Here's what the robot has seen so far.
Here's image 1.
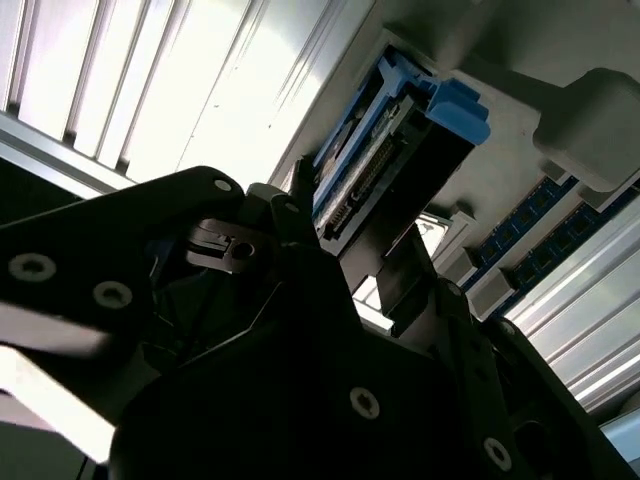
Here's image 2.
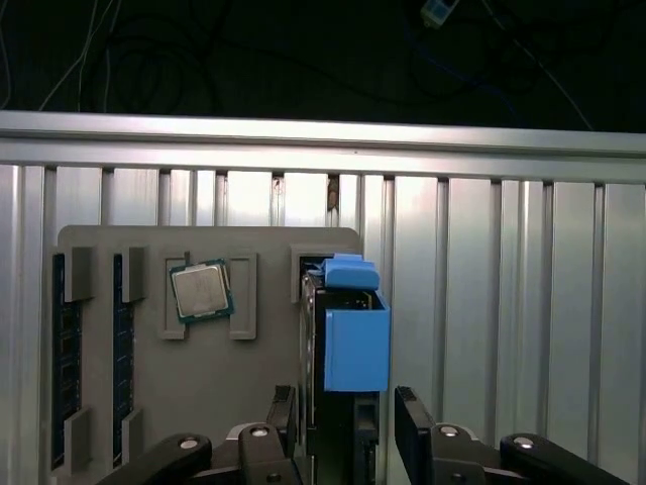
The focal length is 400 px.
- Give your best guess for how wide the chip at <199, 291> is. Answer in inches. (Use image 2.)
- 1.4 inches
